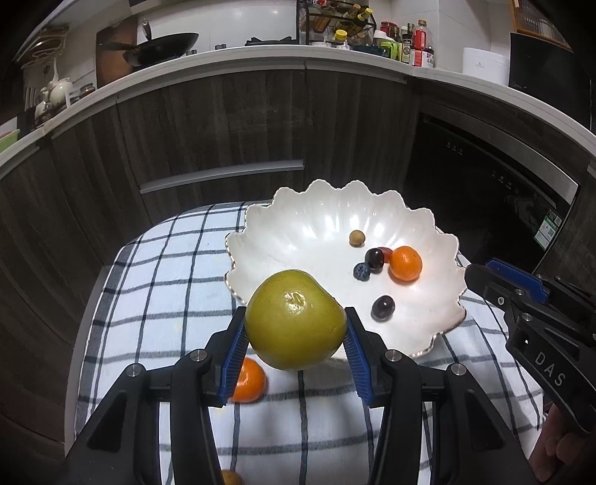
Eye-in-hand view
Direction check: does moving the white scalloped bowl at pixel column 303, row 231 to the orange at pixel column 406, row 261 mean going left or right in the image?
right
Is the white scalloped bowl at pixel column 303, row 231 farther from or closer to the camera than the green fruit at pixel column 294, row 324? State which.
farther
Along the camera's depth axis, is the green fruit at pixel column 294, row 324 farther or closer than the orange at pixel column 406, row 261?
closer
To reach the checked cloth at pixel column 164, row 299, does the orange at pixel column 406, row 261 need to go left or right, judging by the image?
left
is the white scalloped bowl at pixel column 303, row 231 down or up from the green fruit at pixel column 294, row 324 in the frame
up
